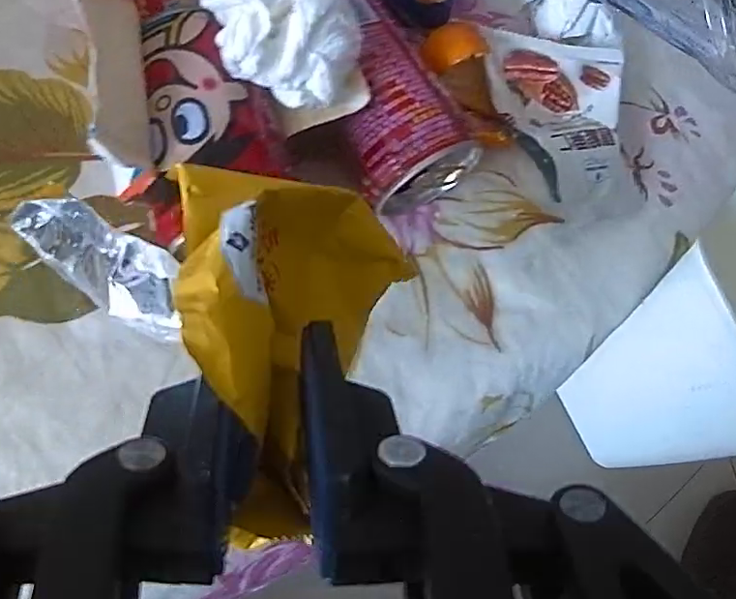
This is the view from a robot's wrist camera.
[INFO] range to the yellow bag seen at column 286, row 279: 13.0 centimetres
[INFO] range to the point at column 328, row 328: 11.3 centimetres
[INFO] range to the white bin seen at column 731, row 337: 36.2 centimetres
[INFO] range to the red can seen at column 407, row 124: 20.4 centimetres
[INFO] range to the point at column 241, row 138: 17.6 centimetres
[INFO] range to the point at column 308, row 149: 22.6 centimetres
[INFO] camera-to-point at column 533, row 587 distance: 7.5 centimetres
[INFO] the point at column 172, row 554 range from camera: 7.1 centimetres
